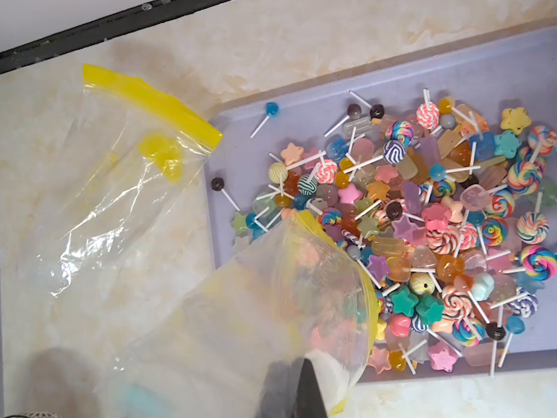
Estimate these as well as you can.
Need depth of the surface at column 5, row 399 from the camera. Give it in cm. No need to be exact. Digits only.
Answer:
41
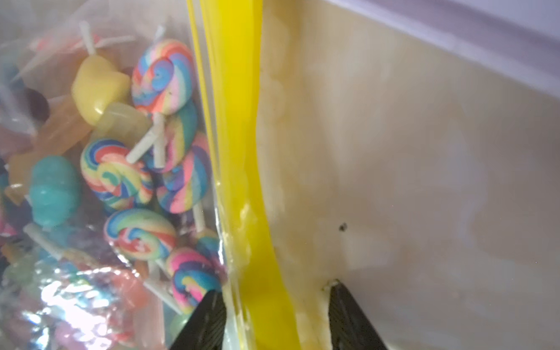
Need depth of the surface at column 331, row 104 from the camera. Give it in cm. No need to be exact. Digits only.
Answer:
8
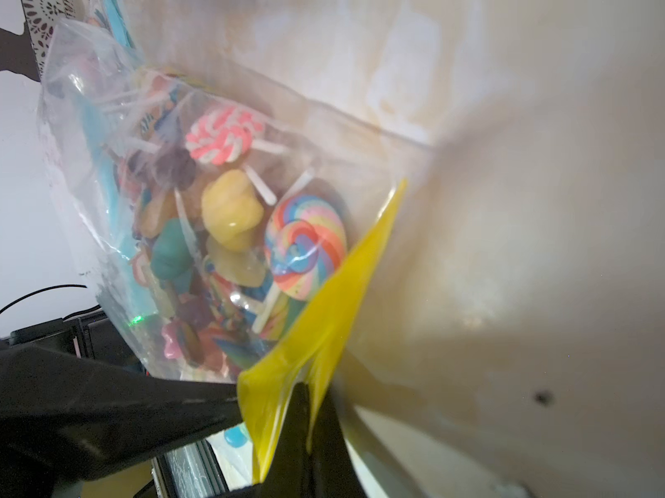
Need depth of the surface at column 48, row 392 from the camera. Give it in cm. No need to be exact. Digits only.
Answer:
8
